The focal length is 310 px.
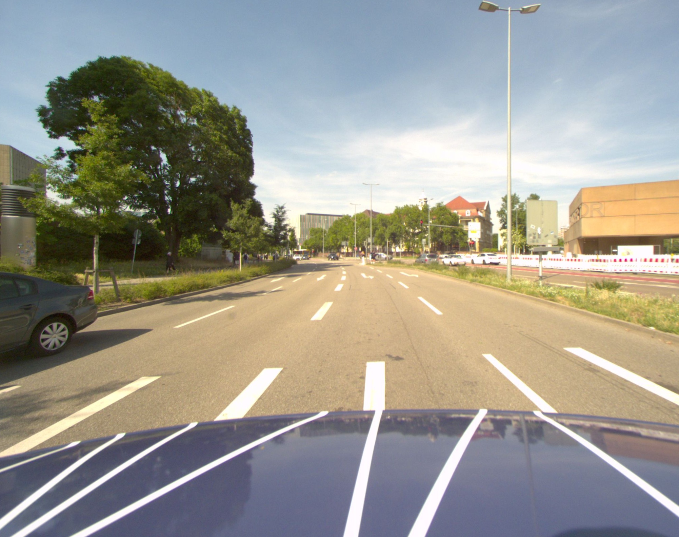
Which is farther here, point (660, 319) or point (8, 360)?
point (660, 319)

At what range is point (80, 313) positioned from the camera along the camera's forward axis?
6306mm

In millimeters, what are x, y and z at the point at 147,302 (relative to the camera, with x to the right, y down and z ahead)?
(-6594, 1149, 11923)

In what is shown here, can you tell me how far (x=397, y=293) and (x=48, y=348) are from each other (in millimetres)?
9734

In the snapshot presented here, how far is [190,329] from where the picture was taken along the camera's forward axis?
7798 mm

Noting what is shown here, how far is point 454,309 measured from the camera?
8495 mm

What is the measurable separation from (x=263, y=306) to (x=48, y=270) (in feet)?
36.7

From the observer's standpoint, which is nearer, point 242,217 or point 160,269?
point 242,217

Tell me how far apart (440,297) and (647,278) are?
49.0ft

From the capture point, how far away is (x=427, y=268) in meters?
25.3

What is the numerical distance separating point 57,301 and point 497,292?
1149 centimetres

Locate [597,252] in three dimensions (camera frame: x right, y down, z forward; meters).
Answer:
(26.87, -1.60, 28.70)

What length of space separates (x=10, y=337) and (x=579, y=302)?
11165 mm

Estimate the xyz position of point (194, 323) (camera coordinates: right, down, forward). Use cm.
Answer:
(-365, 139, 860)

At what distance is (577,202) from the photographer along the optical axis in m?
30.5

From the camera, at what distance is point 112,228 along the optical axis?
1025cm

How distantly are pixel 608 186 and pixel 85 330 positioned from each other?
36.1 m

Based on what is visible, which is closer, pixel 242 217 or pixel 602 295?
pixel 602 295

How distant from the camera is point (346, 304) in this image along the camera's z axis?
10419 millimetres

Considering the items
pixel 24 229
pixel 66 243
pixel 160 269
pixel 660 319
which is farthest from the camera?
pixel 66 243

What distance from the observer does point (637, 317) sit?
617 centimetres

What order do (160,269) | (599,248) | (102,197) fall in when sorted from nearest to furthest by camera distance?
(102,197), (160,269), (599,248)

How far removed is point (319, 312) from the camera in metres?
9.25
